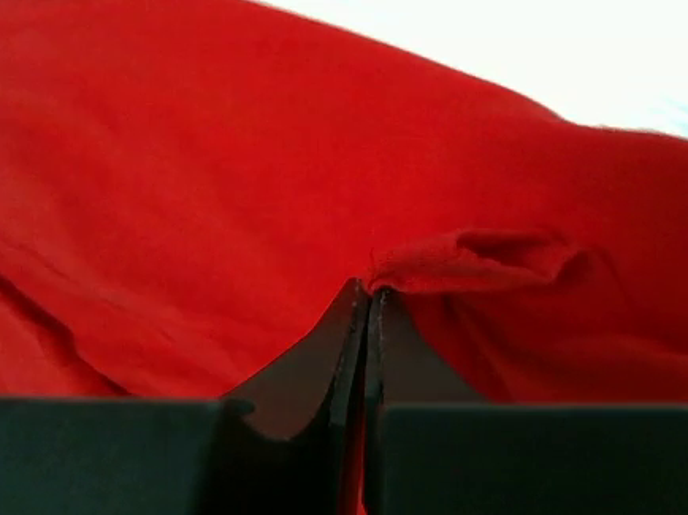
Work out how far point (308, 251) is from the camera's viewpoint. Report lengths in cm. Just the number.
19
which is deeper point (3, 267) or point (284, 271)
point (3, 267)
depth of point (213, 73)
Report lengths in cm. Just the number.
21
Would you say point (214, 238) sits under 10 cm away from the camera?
No.
